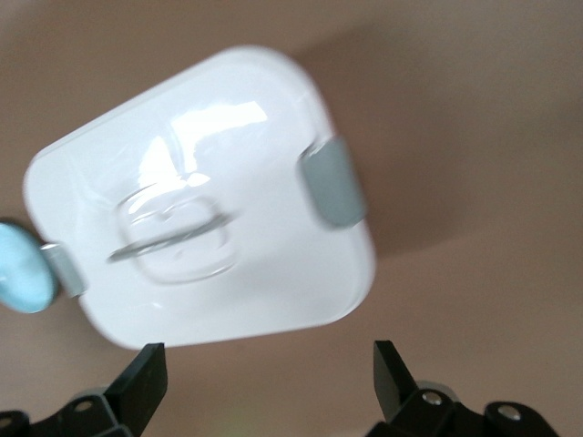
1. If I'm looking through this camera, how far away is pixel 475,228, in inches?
Around 15.5 in
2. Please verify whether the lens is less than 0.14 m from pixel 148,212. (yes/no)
No
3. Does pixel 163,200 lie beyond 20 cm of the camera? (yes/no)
Yes
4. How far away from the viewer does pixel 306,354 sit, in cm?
Around 52.6 cm
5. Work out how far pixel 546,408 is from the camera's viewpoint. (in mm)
Around 439 mm
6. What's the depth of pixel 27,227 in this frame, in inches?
Around 24.5 in
